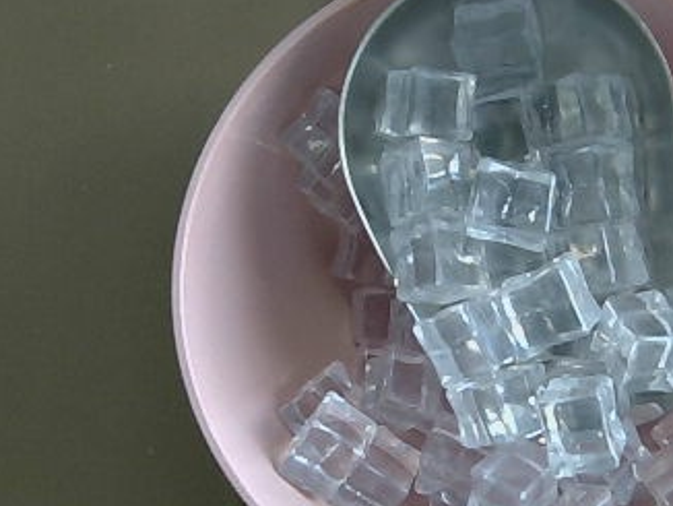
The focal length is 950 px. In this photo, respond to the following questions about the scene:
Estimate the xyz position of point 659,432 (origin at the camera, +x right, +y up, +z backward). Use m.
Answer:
(0.101, -0.056, -0.286)

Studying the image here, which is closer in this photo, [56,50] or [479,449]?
[479,449]

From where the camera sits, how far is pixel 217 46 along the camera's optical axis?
40.7 centimetres

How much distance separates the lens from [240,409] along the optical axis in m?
0.300

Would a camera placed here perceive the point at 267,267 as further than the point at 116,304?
No

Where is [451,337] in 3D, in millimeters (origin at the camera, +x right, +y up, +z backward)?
(34, -25, -284)

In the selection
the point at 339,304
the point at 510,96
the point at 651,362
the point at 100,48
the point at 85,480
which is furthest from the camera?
the point at 100,48

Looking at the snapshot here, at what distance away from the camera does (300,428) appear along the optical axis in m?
0.313

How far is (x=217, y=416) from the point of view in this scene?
28.6cm

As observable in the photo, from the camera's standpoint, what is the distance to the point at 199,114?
40.3 centimetres

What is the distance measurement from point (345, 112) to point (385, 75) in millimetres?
17

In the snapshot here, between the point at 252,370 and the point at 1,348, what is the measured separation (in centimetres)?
13.5

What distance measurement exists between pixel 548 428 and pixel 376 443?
0.059 m

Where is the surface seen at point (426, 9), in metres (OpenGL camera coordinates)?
(0.026, 0.070, -0.282)

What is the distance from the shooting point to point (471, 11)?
286mm

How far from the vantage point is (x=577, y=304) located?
27.1 cm

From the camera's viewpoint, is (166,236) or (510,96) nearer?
(510,96)

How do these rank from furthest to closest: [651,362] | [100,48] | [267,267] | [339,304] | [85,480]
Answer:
[100,48]
[85,480]
[339,304]
[267,267]
[651,362]

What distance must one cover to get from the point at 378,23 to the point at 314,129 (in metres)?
0.057

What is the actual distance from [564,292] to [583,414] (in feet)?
0.119

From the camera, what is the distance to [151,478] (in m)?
0.381

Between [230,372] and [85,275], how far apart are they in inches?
4.76

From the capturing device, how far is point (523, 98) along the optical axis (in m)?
0.291
